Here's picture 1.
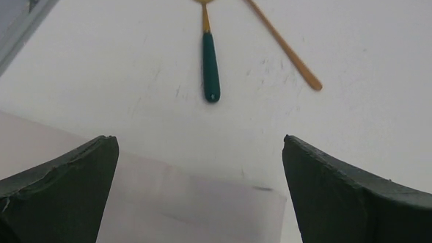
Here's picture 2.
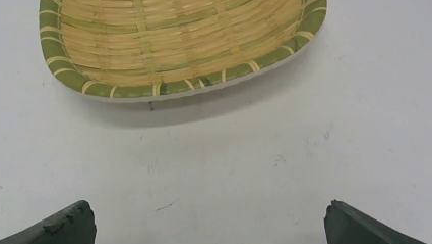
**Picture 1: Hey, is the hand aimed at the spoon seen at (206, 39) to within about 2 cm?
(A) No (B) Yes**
A

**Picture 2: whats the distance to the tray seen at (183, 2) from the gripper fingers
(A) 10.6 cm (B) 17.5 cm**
B

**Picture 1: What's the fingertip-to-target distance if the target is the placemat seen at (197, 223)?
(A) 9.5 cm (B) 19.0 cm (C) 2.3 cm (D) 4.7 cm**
A

